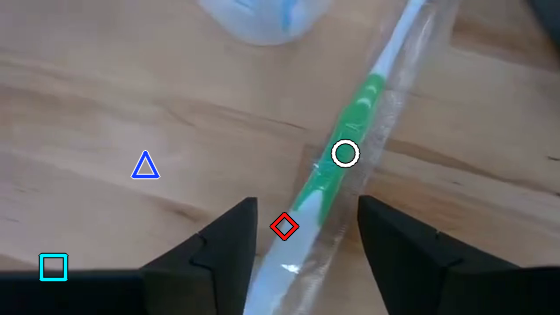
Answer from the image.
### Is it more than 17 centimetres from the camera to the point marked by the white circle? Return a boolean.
false

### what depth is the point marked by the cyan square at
about 12.6 centimetres

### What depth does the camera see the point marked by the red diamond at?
about 11.4 centimetres

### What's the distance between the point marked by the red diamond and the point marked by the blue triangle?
about 6.4 centimetres

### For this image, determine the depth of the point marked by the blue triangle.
about 12.3 centimetres

